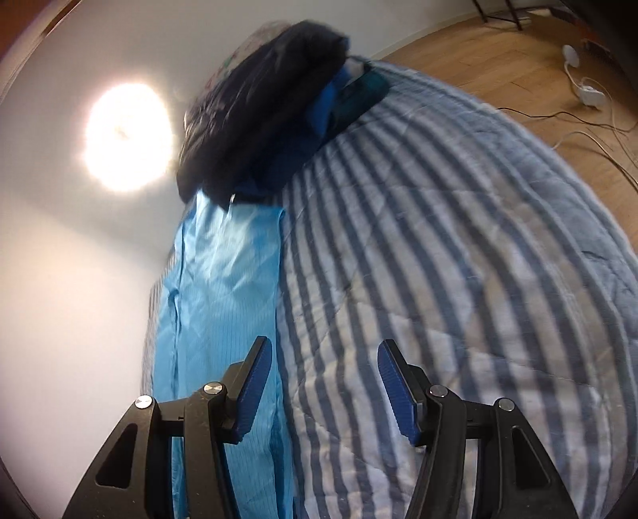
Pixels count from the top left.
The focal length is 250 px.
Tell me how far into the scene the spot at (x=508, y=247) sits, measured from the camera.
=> about 11.2 centimeters
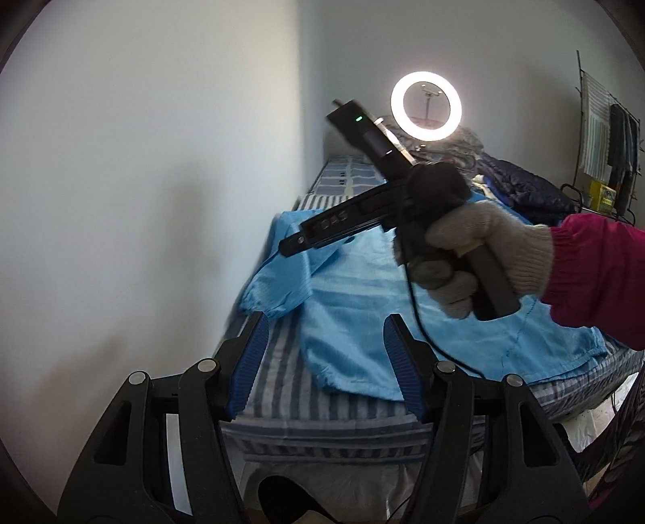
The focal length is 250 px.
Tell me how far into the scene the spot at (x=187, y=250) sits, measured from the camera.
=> about 25.5 centimeters
